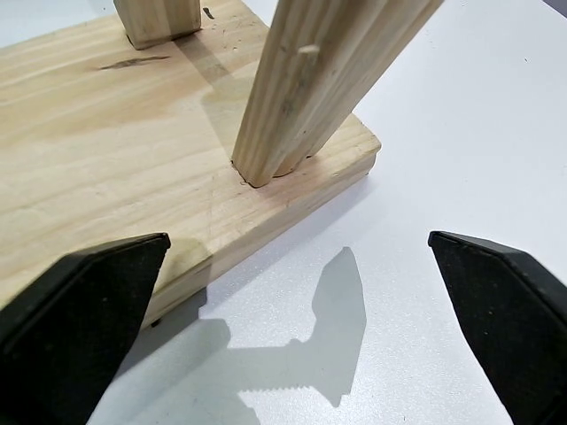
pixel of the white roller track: Not visible.
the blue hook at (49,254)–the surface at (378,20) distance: Not in frame.
